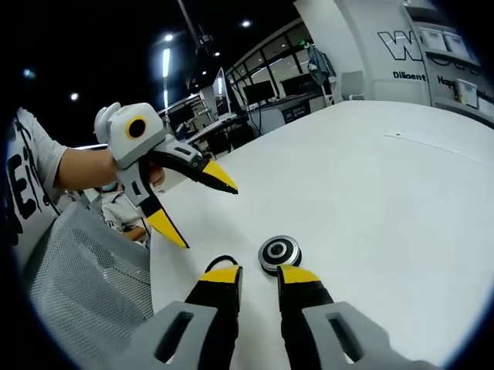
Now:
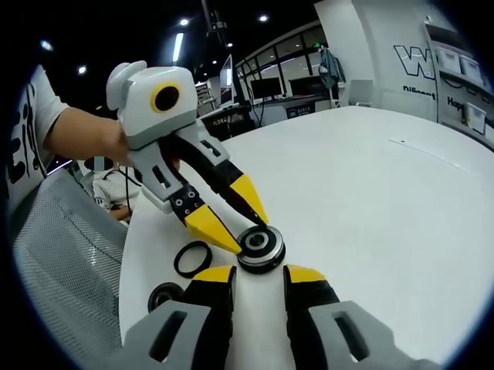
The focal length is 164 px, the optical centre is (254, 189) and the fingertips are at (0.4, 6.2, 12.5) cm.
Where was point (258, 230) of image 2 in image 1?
[276, 240]
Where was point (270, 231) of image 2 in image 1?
[287, 240]
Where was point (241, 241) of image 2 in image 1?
[263, 251]
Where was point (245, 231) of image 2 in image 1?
[265, 242]
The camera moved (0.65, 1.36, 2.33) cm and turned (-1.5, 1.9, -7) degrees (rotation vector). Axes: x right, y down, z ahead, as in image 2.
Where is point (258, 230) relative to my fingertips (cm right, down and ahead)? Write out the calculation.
In image 1: (276, 240)
Lens distortion: small
Corrected for the turn = (276, 240) rotated by (1.5, -1.9, 7) degrees = (264, 237)
Shift in y = 237 - 230 = 7 px, too small to triangulate
Estimated depth ≈ 13.8 cm
Right of the camera = (x - centre x) * depth / focal length = (258 - 254) * 13.8 / 164 = 0.3 cm
Down from the camera = (y - centre y) * depth / focal length = (230 - 189) * 13.8 / 164 = 3.5 cm
Offset = (right, down, depth) - fingertips = (0.3, 3.5, 13.8) - (0.4, 6.2, 12.5) = (-0.1, -2.7, 1.3) cm
If I closed now, would that point be between the fingertips? no
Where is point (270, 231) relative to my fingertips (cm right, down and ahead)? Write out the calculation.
In image 1: (287, 240)
Lens distortion: small
Corrected for the turn = (287, 240) rotated by (1.5, -1.9, 7) degrees = (275, 238)
Shift in y = 238 - 231 = 7 px, too small to triangulate
Estimated depth ≈ 13.4 cm
Right of the camera ≈ 1.4 cm
Down from the camera ≈ 3.6 cm
Offset = (right, down, depth) - fingertips = (1.4, 3.6, 13.4) - (0.4, 6.2, 12.5) = (1.0, -2.6, 0.9) cm
If I closed now, would that point be between the fingertips? no
